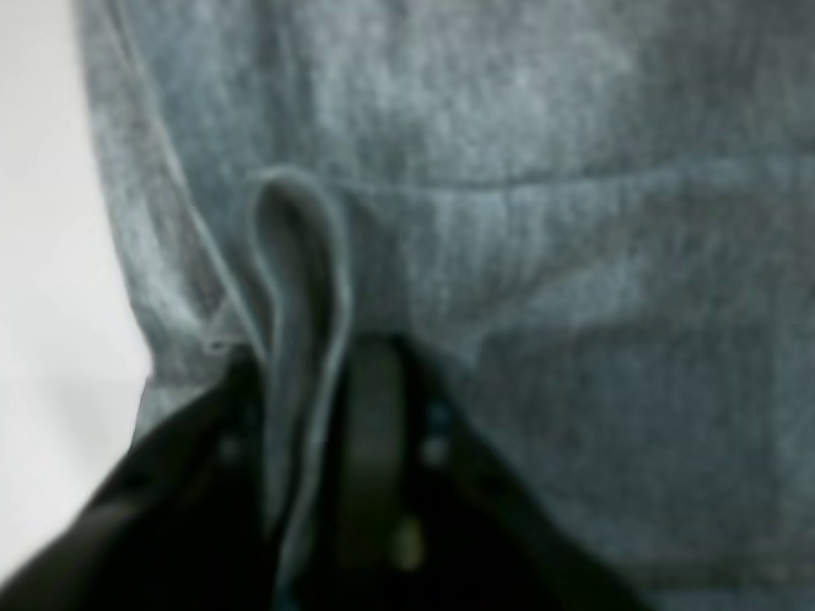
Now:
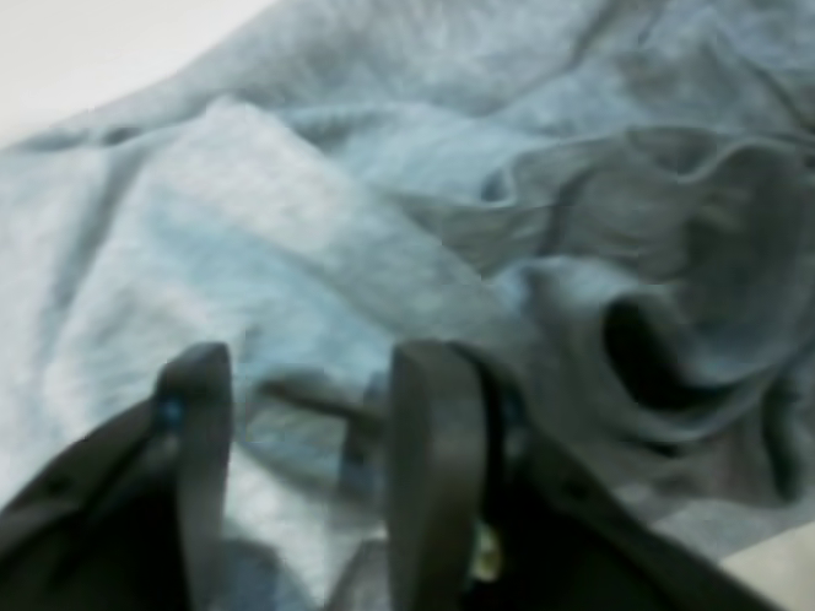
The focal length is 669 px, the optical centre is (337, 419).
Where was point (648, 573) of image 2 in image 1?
on the gripper
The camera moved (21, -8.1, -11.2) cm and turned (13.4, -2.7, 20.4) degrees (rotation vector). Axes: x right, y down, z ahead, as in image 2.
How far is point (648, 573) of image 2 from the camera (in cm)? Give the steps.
Same point in image 1: it moves with the camera, so can't triangulate
Estimated depth ≈ 6.9 cm
